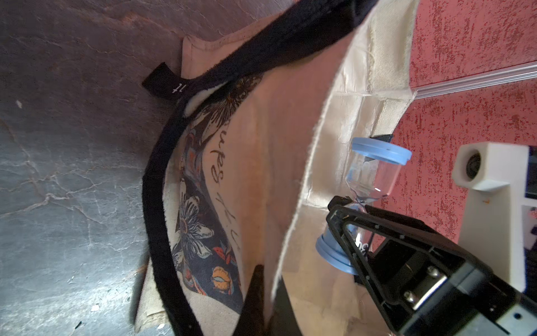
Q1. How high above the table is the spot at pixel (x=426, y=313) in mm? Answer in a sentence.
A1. Its height is 246 millimeters.

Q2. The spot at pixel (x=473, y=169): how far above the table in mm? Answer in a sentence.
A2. It's 272 millimeters up.

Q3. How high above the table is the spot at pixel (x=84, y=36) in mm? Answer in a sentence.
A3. It's 0 millimeters up.

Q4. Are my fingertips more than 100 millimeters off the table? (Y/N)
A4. Y

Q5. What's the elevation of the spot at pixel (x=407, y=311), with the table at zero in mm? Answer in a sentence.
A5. Its height is 237 millimeters.

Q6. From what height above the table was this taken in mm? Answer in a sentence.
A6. The camera is at 248 millimeters.

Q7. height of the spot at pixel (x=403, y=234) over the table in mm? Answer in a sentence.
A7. Its height is 234 millimeters.

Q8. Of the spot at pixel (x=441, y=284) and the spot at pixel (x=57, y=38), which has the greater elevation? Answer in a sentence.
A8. It's the spot at pixel (x=441, y=284).

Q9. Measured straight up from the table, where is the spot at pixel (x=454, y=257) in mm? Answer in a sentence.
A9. It's 259 millimeters up.

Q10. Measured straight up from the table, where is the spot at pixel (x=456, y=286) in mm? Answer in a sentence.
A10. It's 260 millimeters up.

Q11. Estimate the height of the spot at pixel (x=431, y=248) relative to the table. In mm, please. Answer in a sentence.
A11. Its height is 248 millimeters.

